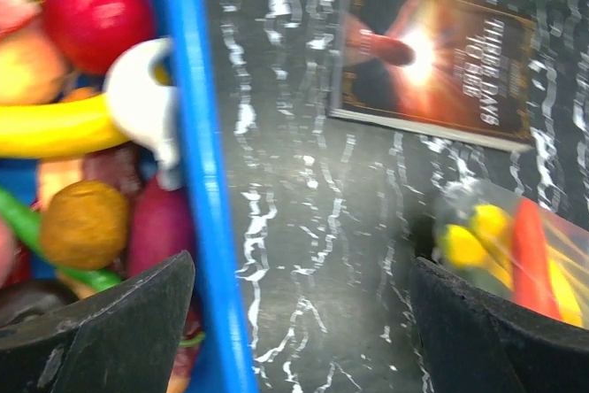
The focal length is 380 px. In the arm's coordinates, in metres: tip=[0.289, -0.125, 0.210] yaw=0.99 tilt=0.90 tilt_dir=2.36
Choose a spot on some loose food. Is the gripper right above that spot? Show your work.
Loose food: at (26, 128)
Spot straight below the gripper: (250, 238)
Offset right in the picture ≈ -0.153 m
Offset up in the picture ≈ 0.076 m
Picture right, in the arm's axes = (cos(yaw), sin(yaw)) = (cos(0.99), sin(0.99)) = (0.549, 0.836)
Picture up, in the arm's axes = (-sin(yaw), cos(yaw)) = (-0.836, 0.549)
Move = offset right × picture right + offset up × picture up = -0.153 × (0.549, 0.836) + 0.076 × (-0.836, 0.549) = (-0.148, -0.086) m
Goal = tip + move = (0.289, -0.125) + (-0.148, -0.086) = (0.141, -0.211) m
Length of the move = √((-0.148)² + (-0.086)²) = 0.171 m
Lined up (within 0.02 m)? 0.171 ≥ 0.02, so no
